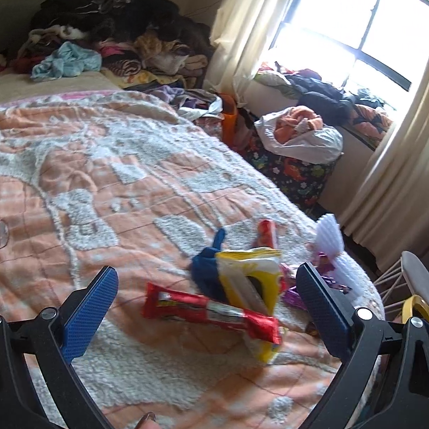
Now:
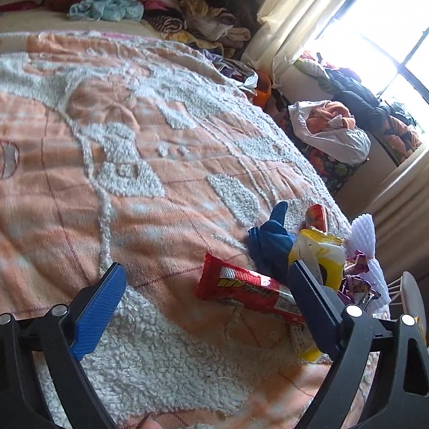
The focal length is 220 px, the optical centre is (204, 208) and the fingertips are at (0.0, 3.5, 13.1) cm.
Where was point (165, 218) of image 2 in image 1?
[117, 261]
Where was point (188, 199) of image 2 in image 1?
[137, 243]
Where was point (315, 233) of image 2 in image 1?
[236, 253]
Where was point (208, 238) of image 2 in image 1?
[153, 271]
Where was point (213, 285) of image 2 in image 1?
[156, 306]
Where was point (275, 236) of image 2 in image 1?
[211, 261]
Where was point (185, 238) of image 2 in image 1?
[133, 274]
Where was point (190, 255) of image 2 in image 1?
[138, 286]
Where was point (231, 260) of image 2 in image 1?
[173, 286]
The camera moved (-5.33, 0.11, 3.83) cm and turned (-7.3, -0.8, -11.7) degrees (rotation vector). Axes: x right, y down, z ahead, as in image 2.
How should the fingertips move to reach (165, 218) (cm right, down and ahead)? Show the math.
Match in image 1: (117, 261)
Lens distortion: too large to triangulate
Depth ≈ 14.7 cm
Right of the camera = (x − centre x) × depth / focal length = (165 − 204) × 14.7 / 220 = -2.6 cm
Down from the camera = (y − centre y) × depth / focal length = (218 − 208) × 14.7 / 220 = 0.7 cm
Offset = (right, down, depth) − fingertips = (-2.6, 0.7, 14.7) − (0.0, 3.5, 13.1) = (-2.6, -2.8, 1.6) cm
Is that point where the fingertips would close? no
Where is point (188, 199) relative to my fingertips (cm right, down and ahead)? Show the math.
Match in image 1: (137, 243)
Lens distortion: small
Without the rotation = (137, 243) rotated by (7.3, 0.8, 11.7) degrees = (138, 201)
Shift in x = 138 − 188 = -50 px
Pixels from centre = 138 − 204 = -66 px
Depth = (focal length × move right − pixels from centre × move ahead) / shift = (220 × (-5.33) − (-66) × 3.83) / (-50) = (-1172.6 − (-252.78)) / (-50) = -919.82 / (-50) = 18.4 cm
Right of the camera = (x − centre x) × depth / focal length = (188 − 204) × 18.4 / 220 = -1.3 cm
Down from the camera = (y − centre y) × depth / focal length = (199 − 208) × 18.4 / 220 = -0.8 cm
Offset = (right, down, depth) − fingertips = (-1.3, -0.8, 18.4) − (0.0, 3.5, 13.1) = (-1.3, -4.3, 5.3) cm
Is that point where the fingertips would close? no
